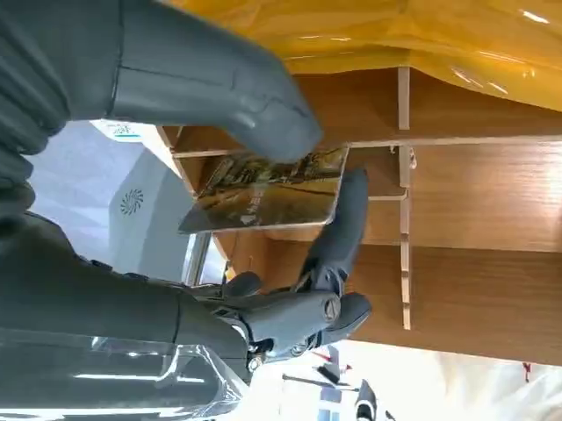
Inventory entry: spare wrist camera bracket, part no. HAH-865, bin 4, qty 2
Prompt: Tell me whether the surface at (419,24) is closer to the camera than the surface at (417,208). Reply YES or NO.
Response: YES.

Prompt: Range to the surface at (328,18)?
Response: 104 millimeters.

Prompt: Which of these is closer to the viewer: the card at (269,189) or the surface at (417,253)?
Response: The card at (269,189).

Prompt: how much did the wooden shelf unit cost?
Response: Can't tell from a photo.

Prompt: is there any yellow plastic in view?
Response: Yes, a shiny yellow plastic sheet or surface runs along the top.

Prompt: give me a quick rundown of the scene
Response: A dark grey robotic hand is holding a thin picture card in front of a wooden unit with dividers. Shiny yellow plastic runs along the top of the view. Behind the hand there's a grey panel with a round logo and a bright, cluttered background.

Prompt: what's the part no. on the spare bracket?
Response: HAH-865

Prompt: What's the distance to the surface at (341,24) from the camera position?
Response: 103 millimeters.

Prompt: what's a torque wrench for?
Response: It tightens a bolt or nut to a set torque so it's neither too loose nor overtightened.

